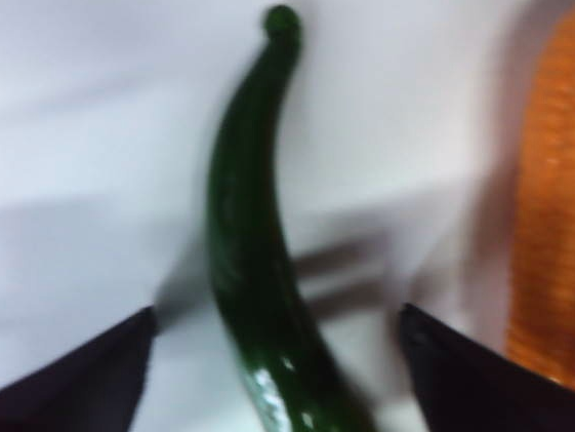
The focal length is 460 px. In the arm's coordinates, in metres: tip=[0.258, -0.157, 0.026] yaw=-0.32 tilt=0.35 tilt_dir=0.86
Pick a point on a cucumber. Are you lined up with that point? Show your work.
Cucumber: at (253, 247)
Going straight down, the gripper lands at: (275, 321)
Gap right in the image ≈ -0.008 m
Gap up in the image ≈ 0.023 m
Image right, in the arm's axes = (cos(yaw), sin(yaw)) = (cos(-0.32), sin(-0.32)) = (0.949, -0.315)
Image up, in the arm's axes = (-sin(yaw), cos(yaw)) = (0.315, 0.949)
Move = gap right · image right + gap up · image up = -0.008 · (0.949, -0.315) + 0.023 · (0.315, 0.949) = (0.000, 0.024) m
Goal = tip + move = (0.258, -0.157) + (0.000, 0.024) = (0.258, -0.133) m
Distance to move = √(0.000² + 0.024²) = 0.024 m
Lined up (within 0.02 m)? 0.024 ≥ 0.02, so no
